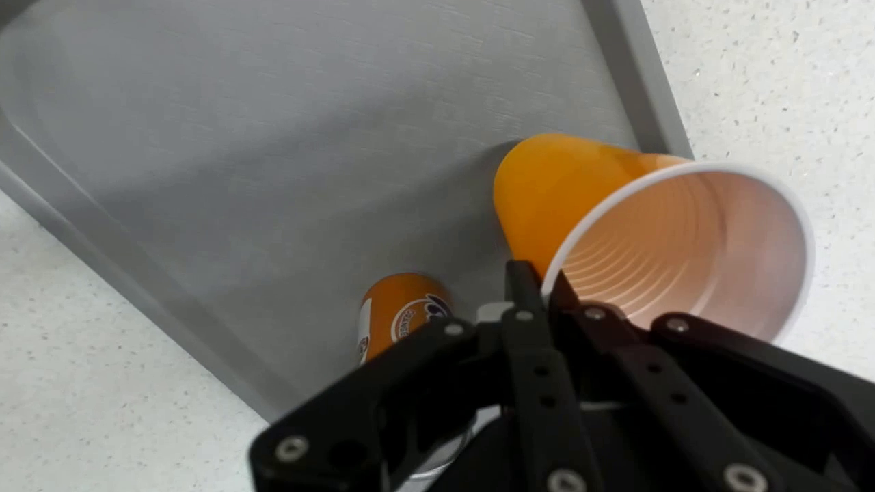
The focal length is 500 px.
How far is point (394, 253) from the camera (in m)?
0.296
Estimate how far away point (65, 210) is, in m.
0.253
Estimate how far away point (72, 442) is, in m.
0.342
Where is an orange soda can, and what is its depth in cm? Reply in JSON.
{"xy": [405, 299], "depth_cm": 27.4}
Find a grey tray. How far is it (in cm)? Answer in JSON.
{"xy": [253, 144], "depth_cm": 25.8}
